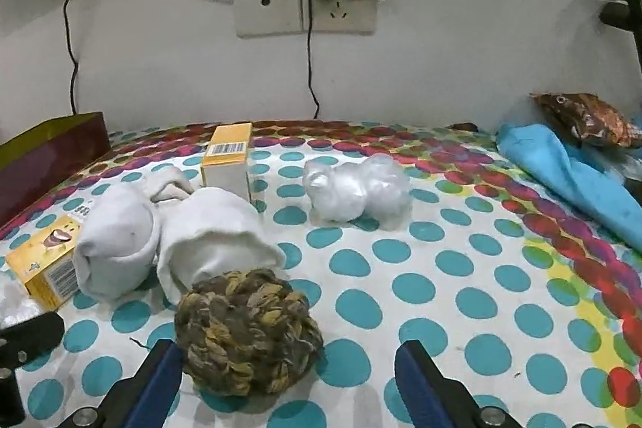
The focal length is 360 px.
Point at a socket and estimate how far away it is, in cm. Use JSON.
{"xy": [267, 10], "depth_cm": 35.6}
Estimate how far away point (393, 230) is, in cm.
22.8
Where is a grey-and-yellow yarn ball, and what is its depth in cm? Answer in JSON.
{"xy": [248, 335], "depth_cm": 11.4}
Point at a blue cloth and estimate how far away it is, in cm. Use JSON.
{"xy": [533, 145], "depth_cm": 29.1}
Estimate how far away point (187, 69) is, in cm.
42.4
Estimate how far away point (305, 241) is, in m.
0.23
